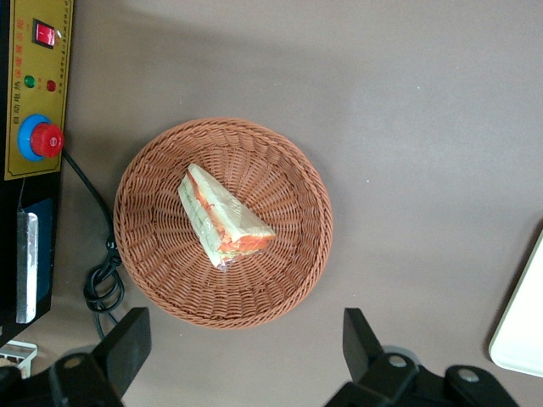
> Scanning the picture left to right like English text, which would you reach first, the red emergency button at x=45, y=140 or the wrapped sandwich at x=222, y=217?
the red emergency button
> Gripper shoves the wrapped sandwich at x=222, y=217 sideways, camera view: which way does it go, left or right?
left
